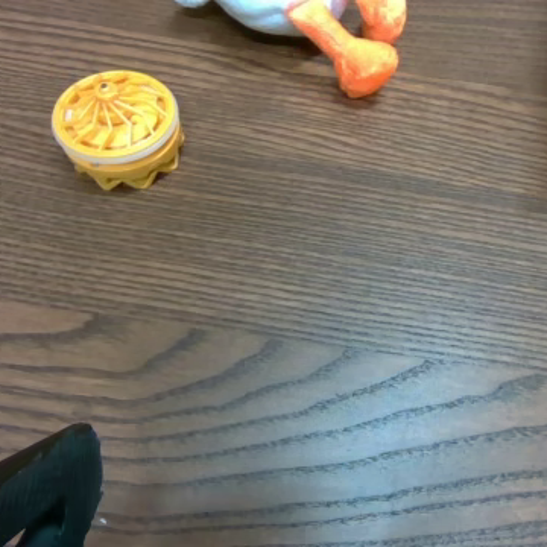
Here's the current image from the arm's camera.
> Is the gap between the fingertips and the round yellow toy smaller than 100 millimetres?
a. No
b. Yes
a. No
